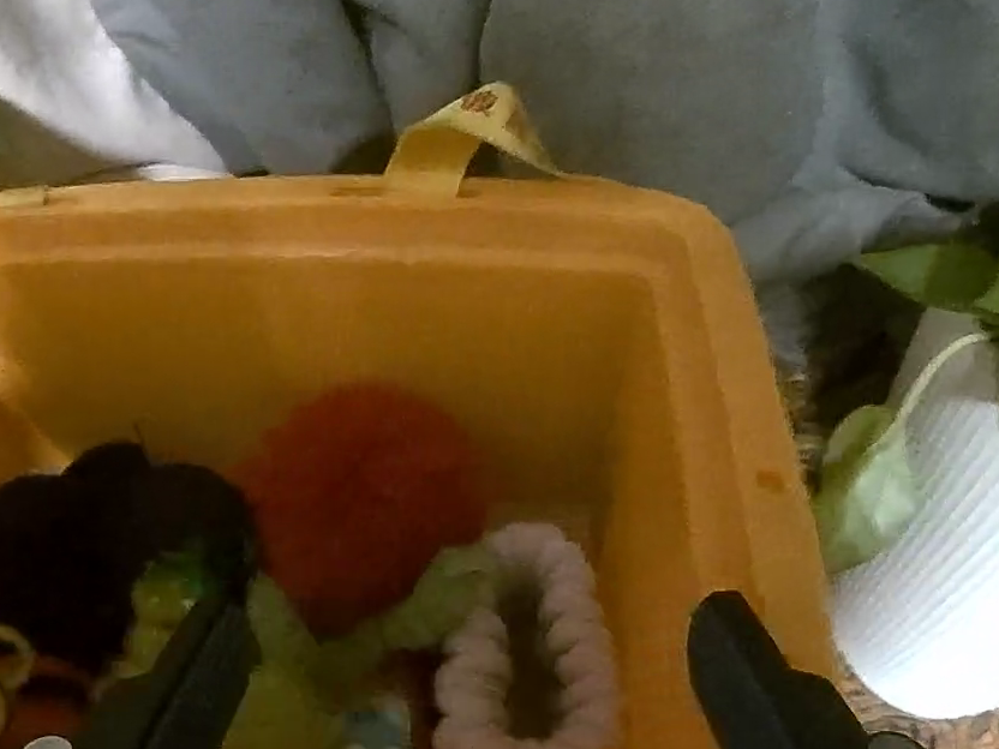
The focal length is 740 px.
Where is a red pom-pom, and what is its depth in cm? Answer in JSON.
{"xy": [360, 491], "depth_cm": 20.7}
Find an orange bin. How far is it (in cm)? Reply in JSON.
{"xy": [267, 299], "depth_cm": 21.2}
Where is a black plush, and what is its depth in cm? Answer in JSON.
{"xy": [85, 539], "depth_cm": 22.6}
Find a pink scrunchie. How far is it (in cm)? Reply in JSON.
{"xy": [530, 696], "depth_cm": 19.4}
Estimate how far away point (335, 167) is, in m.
0.283
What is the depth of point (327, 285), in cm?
20.8
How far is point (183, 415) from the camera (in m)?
0.252
